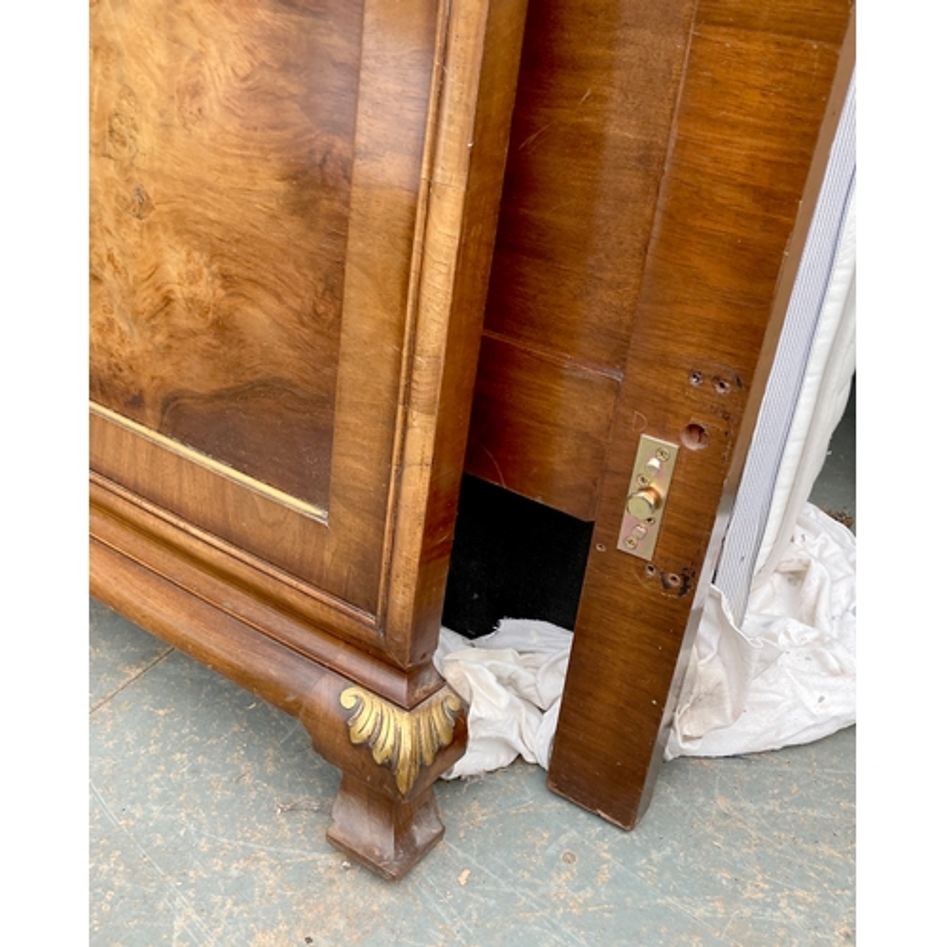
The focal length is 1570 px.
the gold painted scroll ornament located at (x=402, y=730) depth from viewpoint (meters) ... 1.192
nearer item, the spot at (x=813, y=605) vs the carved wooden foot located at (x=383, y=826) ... carved wooden foot located at (x=383, y=826)
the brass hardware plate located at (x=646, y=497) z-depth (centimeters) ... 117.0
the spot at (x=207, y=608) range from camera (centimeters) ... 128.8
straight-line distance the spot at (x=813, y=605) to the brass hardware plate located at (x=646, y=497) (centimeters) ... 46.5
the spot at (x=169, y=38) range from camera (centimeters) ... 113.8
